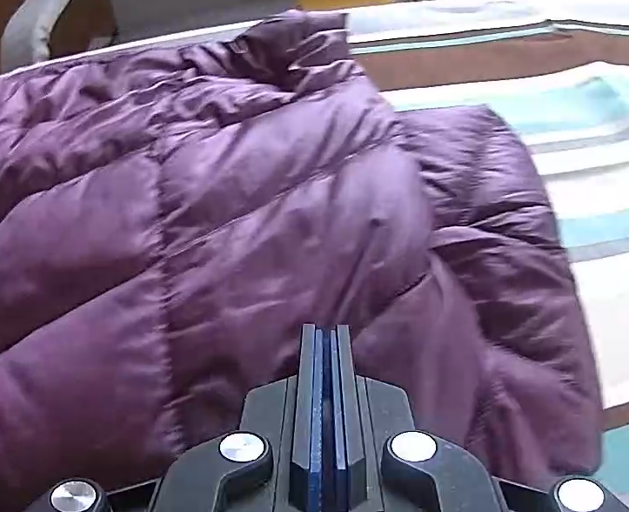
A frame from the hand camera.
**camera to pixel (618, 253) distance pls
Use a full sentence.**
The z-distance from the camera to pixel (618, 253) is 210 mm.

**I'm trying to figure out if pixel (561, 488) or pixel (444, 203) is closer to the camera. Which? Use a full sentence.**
The nearer to the camera, of pixel (561, 488) and pixel (444, 203), is pixel (561, 488).

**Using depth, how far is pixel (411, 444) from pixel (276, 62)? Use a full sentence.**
Pixel (411, 444) and pixel (276, 62) are 250 mm apart.

